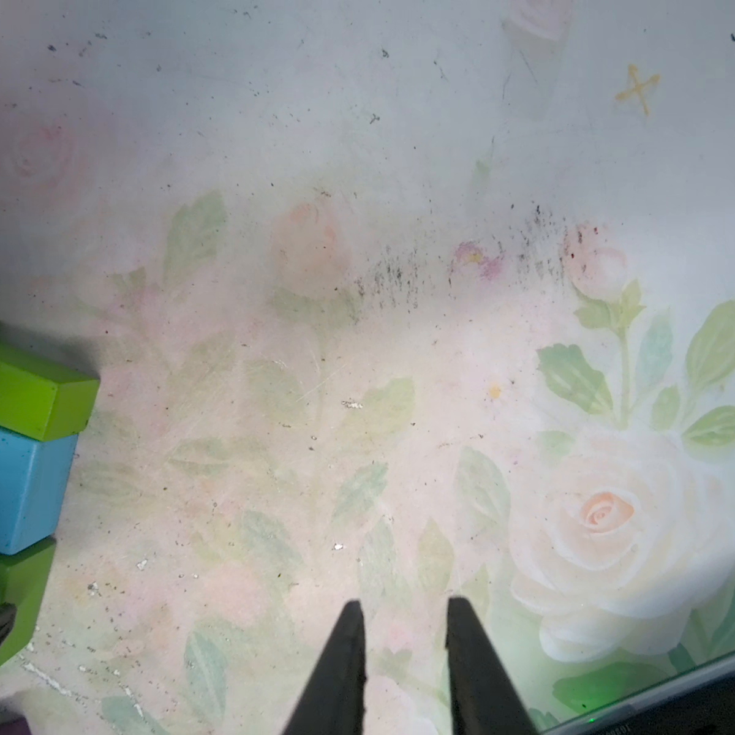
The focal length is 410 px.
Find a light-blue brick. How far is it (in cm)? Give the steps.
Position in the image: (22, 468)
Endpoints: (2, 553), (28, 438)
Size in pixels = √((28 − 2)² + (553 − 438)²) = 118 px
Actual size ≈ 5.8 cm
Distance from the camera = focal length × actual size ÷ size in pixels = 410 × 5.8 ÷ 118 = 20.2 cm
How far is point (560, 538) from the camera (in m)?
0.25
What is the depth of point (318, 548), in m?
0.24
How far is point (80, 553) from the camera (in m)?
0.24
